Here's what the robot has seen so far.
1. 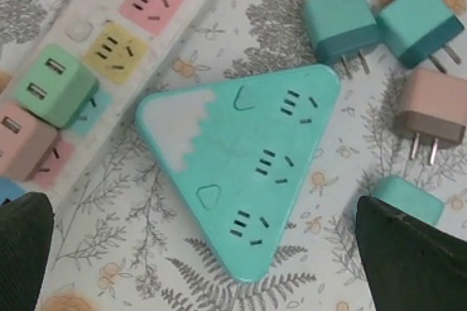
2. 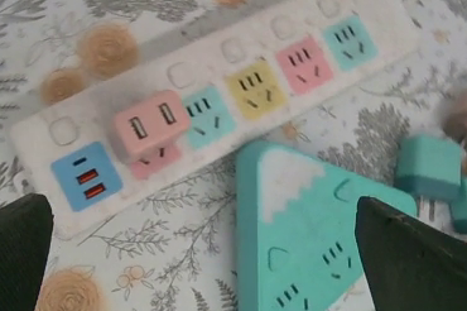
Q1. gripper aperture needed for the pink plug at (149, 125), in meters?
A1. 0.027 m

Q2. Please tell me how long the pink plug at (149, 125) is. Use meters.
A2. 0.041 m

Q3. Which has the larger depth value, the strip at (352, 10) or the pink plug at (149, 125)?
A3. The strip

